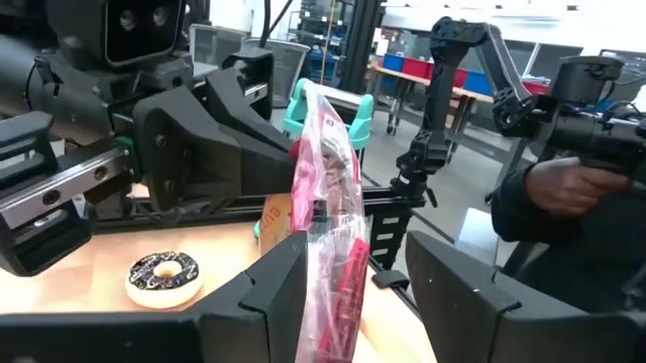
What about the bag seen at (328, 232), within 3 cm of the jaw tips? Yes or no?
yes
